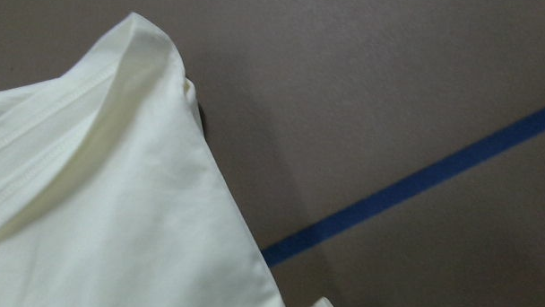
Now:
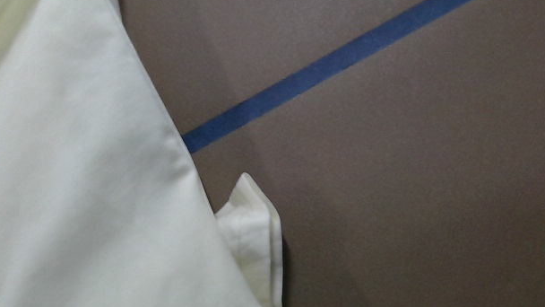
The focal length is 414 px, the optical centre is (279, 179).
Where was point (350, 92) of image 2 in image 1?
[415, 219]
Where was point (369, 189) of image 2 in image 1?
out of view
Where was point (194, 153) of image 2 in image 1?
[272, 267]
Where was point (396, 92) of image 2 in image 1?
[458, 222]
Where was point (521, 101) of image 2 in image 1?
out of view
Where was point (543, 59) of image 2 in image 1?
out of view
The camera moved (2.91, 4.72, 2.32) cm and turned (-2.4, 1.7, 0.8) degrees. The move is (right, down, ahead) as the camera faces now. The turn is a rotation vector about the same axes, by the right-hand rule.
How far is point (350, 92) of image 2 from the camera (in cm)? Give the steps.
Same point in image 1: (415, 219)
Lens distortion: small
Corrected for the turn = (415, 219) rotated by (2.4, -1.7, -0.8) degrees = (402, 199)
Shift in y = 199 - 92 = 107 px
Pixels from centre = 199 - 179 = 20 px
Depth = (focal length * move down - pixels from centre * move ahead) / shift = (414 * 4.72 - 20 * 2.32) / 107 = (1954.08 - 46.4) / 107 = 1907.68 / 107 = 17.8 cm
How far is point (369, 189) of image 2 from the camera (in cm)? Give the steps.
Same point in image 1: out of view, so can't triangulate
Depth by eye ~ 17.0 cm
